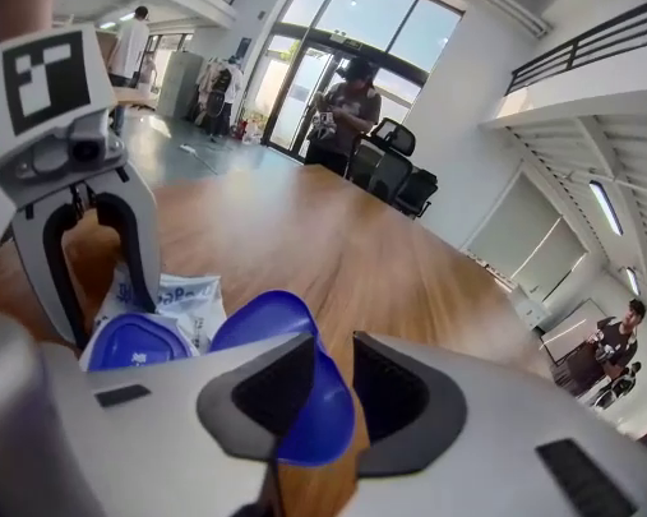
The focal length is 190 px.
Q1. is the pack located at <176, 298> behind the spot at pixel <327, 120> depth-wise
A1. Nope

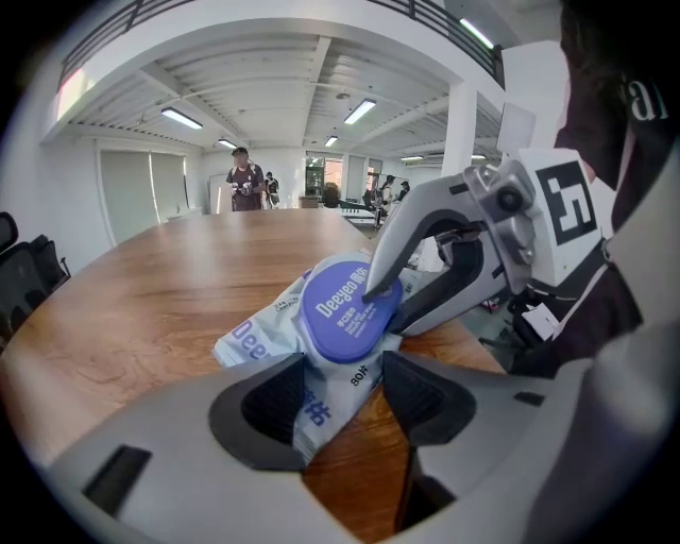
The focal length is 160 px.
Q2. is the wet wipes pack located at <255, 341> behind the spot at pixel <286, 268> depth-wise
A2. Nope

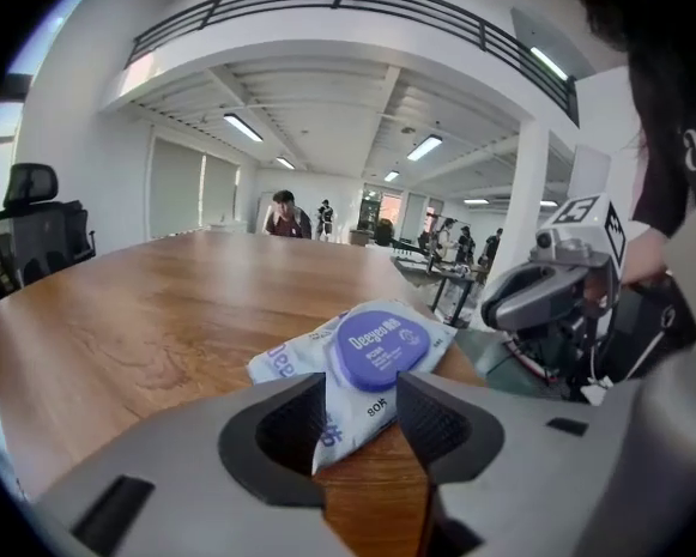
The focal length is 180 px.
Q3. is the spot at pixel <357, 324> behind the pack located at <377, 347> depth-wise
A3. Yep

